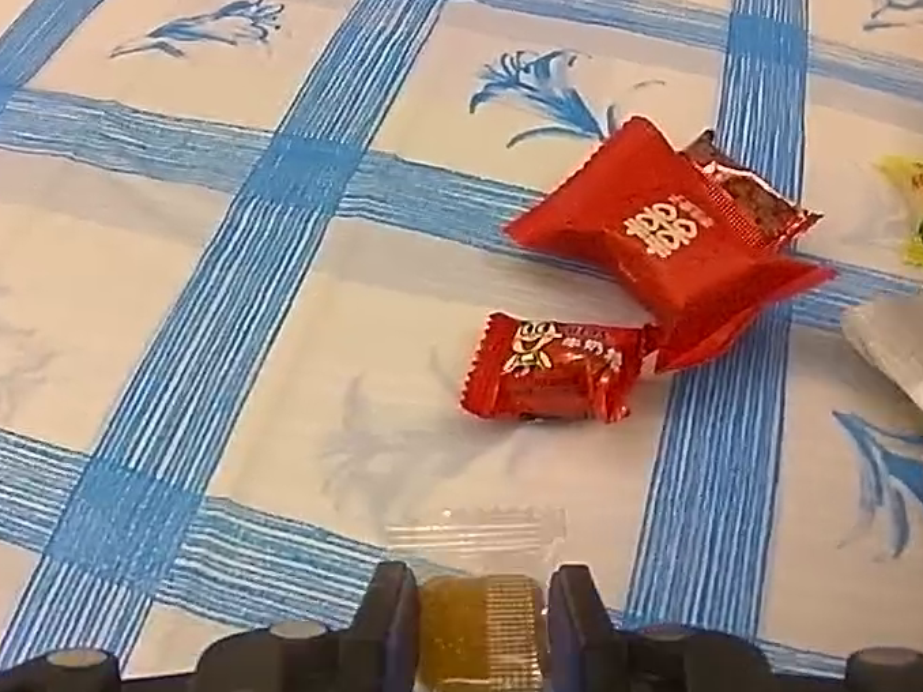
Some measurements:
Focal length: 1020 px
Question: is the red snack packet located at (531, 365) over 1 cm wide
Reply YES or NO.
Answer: YES

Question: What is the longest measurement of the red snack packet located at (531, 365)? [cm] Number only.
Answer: 3.6

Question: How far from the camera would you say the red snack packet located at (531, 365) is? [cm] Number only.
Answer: 21.8

